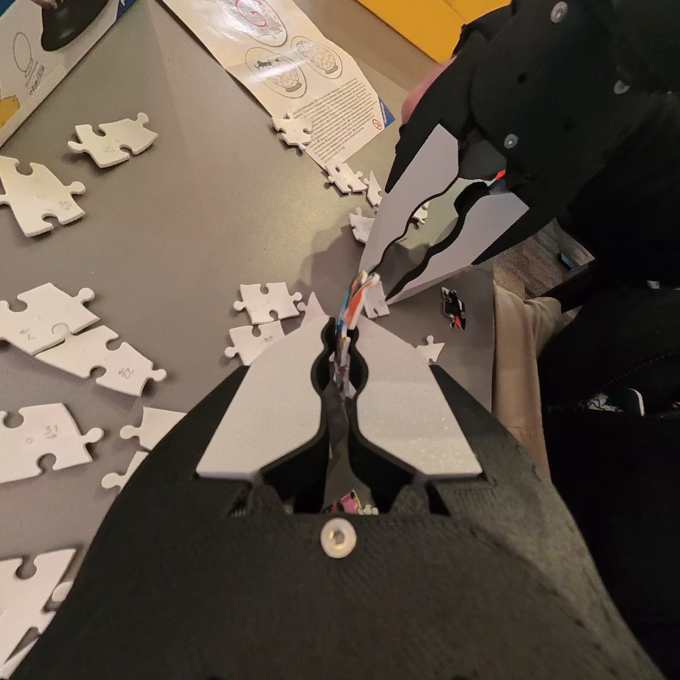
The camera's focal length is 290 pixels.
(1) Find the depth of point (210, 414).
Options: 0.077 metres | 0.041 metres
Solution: 0.077 metres
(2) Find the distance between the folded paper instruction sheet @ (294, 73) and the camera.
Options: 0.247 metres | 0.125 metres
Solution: 0.247 metres
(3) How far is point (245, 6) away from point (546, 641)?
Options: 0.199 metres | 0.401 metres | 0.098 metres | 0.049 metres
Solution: 0.401 metres
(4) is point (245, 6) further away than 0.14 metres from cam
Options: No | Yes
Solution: Yes
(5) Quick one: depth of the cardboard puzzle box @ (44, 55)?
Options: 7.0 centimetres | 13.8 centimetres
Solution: 13.8 centimetres
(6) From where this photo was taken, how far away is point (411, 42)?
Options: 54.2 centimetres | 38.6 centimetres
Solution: 38.6 centimetres
